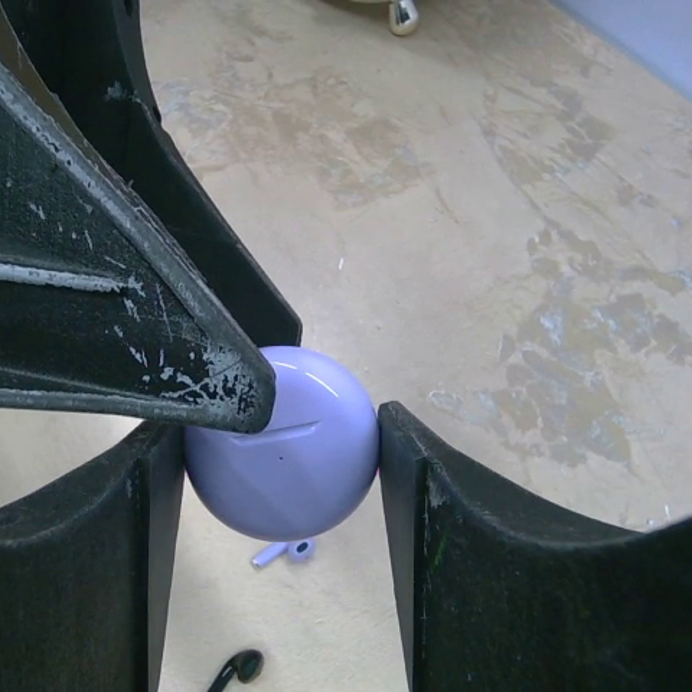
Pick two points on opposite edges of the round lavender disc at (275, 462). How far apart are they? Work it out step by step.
Physical size: about 4.7 cm
Edges: (221, 519), (356, 379)
Apparent size = sqrt((356 - 221)^2 + (519 - 379)^2) = 194 px
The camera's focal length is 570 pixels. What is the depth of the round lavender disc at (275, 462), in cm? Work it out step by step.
Distance from the camera = focal length * physical size / apparent size = 570 * 4.7 / 194 = 13.8 cm
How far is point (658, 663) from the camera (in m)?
0.042
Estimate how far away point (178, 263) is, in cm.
10.1
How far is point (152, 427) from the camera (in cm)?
12.2
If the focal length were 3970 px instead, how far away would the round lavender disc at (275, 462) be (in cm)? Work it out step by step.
Distance from the camera = focal length * physical size / apparent size = 3970 * 4.7 / 194 = 96.2 cm
